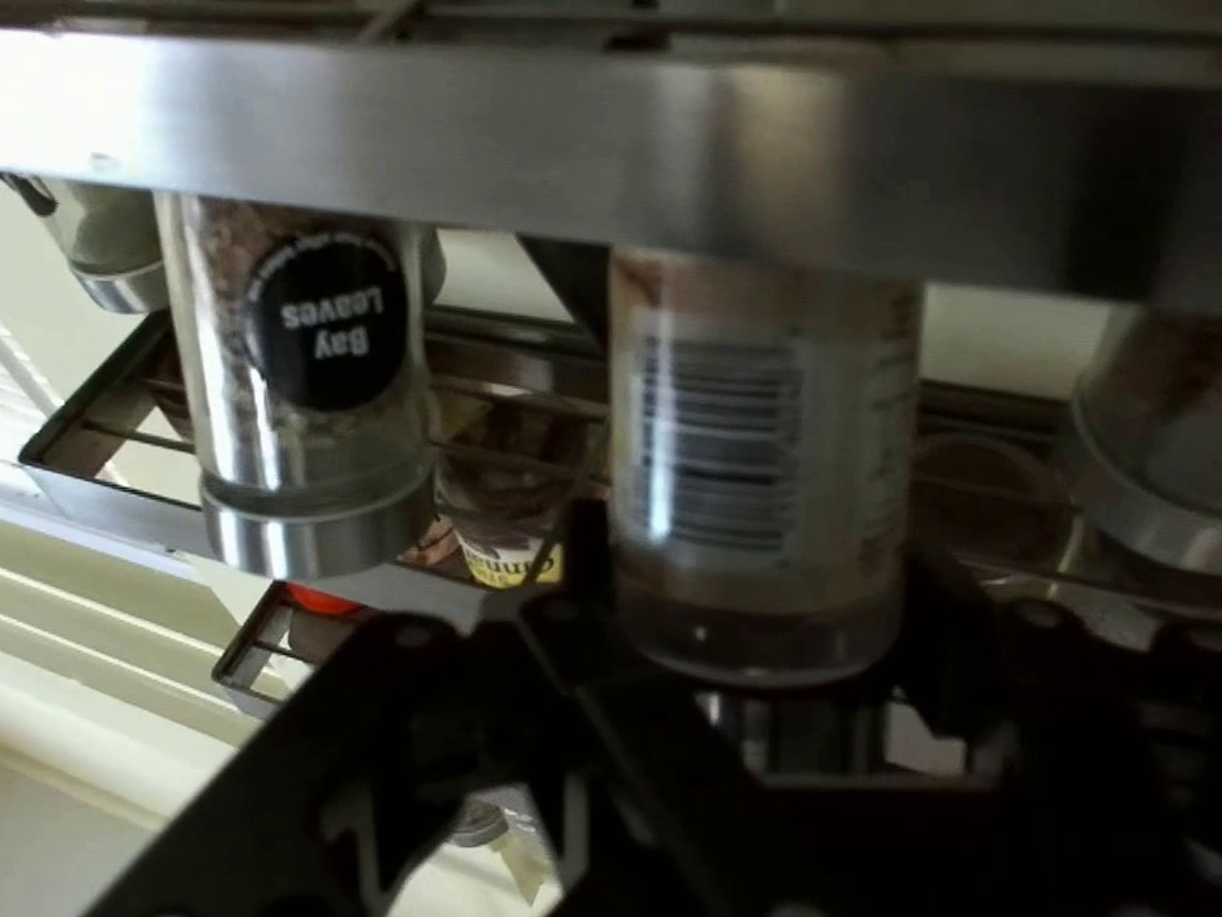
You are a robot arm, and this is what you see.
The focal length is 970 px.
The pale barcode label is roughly 0.8 inches across.
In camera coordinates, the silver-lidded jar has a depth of 5.6 inches.
